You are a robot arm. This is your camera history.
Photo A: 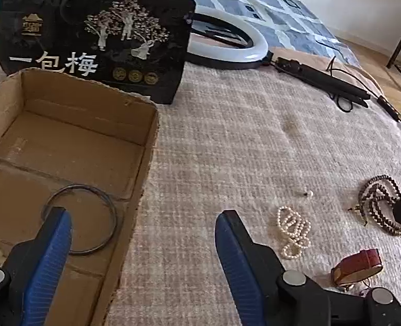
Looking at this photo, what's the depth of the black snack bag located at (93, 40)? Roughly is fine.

approx. 0.34 meters

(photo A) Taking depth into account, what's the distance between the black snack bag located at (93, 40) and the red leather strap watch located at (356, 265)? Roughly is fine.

approx. 0.38 meters

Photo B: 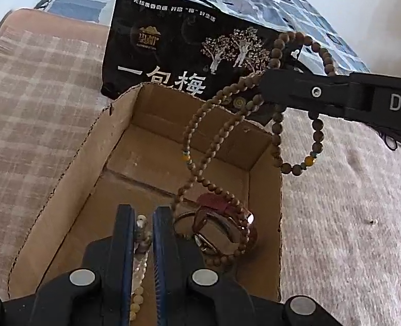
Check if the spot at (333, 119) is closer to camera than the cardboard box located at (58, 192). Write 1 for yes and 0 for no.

0

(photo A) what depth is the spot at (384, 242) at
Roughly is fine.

approx. 0.37 meters

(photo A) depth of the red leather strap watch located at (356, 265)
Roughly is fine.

approx. 0.28 meters

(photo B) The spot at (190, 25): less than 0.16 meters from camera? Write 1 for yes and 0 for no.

0

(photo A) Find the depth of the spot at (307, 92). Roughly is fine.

approx. 0.55 meters

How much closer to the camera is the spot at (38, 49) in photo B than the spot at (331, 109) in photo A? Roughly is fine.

0.14 meters

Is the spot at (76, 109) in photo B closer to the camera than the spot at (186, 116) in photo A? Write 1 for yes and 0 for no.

1

